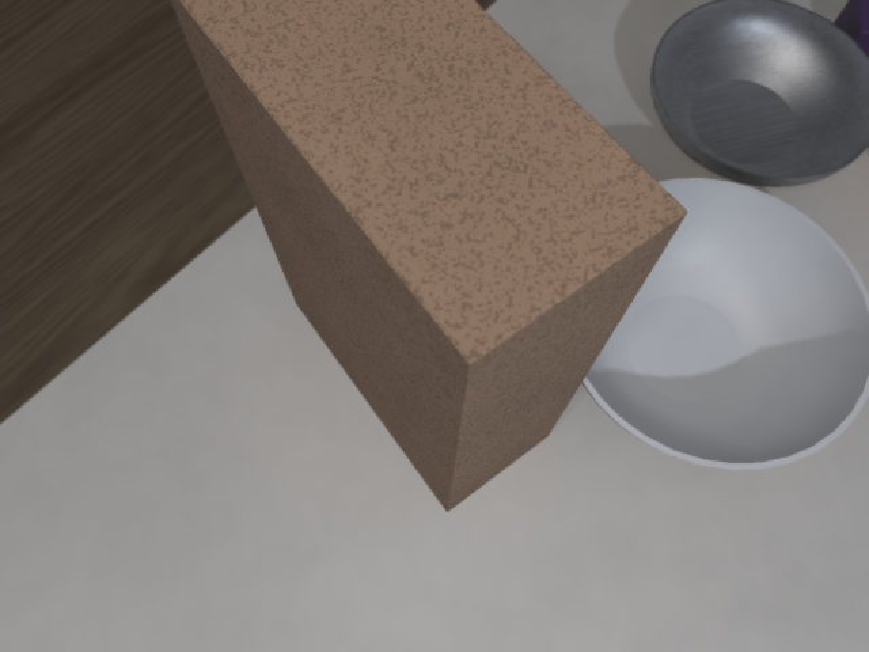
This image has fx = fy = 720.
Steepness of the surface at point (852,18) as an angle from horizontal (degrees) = 90
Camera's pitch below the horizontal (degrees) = 67
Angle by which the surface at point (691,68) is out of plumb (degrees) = 59
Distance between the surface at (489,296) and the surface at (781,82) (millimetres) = 421
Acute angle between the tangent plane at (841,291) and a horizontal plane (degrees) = 71
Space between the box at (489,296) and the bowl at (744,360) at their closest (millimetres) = 16
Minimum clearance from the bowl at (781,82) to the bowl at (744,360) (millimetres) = 25
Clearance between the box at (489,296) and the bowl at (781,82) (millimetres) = 173
